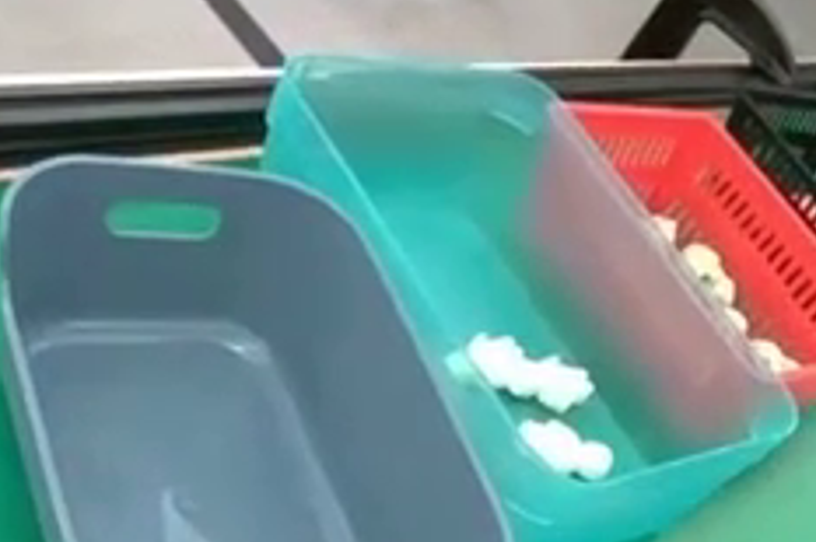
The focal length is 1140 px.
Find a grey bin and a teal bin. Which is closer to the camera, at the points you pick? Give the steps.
Grey bin: at (236, 428), depth ≈ 34.7 cm
Teal bin: at (523, 253), depth ≈ 47.7 cm
Depths: 34.7 < 47.7
Answer: grey bin
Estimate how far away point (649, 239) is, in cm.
43.0
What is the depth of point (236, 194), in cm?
33.6
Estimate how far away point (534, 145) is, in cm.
46.3
